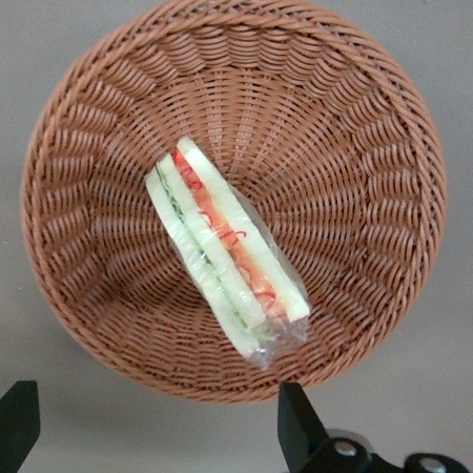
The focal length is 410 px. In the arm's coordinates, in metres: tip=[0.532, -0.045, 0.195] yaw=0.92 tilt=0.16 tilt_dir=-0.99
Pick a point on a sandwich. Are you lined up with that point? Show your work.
Sandwich: at (226, 247)
Where the gripper would land: (188, 246)
Offset right in the image ≈ 0.030 m
Offset up in the image ≈ 0.029 m
Image right, in the arm's axes = (cos(yaw), sin(yaw)) = (cos(0.92), sin(0.92)) = (0.606, 0.796)
Image up, in the arm's axes = (-sin(yaw), cos(yaw)) = (-0.796, 0.606)
Move = offset right * image right + offset up * image up = 0.030 * (0.606, 0.796) + 0.029 * (-0.796, 0.606) = (-0.005, 0.041) m
New position = tip + move = (0.532, -0.045) + (-0.005, 0.041) = (0.527, -0.004) m
Length of the move = sqrt((-0.005)^2 + 0.041^2) = 0.041 m
Lined up (within 0.02 m)? 0.041 >= 0.02, so no
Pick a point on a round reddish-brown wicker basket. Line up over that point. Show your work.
Round reddish-brown wicker basket: at (85, 157)
Where the gripper would land: (188, 246)
Offset right in the image ≈ -0.074 m
Offset up in the image ≈ 0.078 m
Image right, in the arm's axes = (cos(yaw), sin(yaw)) = (cos(0.92), sin(0.92)) = (0.606, 0.796)
Image up, in the arm's axes = (-sin(yaw), cos(yaw)) = (-0.796, 0.606)
Move = offset right * image right + offset up * image up = -0.074 * (0.606, 0.796) + 0.078 * (-0.796, 0.606) = (-0.107, -0.012) m
New position = tip + move = (0.532, -0.045) + (-0.107, -0.012) = (0.425, -0.057) m
Length of the move = sqrt((-0.107)^2 + (-0.012)^2) = 0.108 m
Lined up already (within 0.02 m)? 0.108 >= 0.02, so no
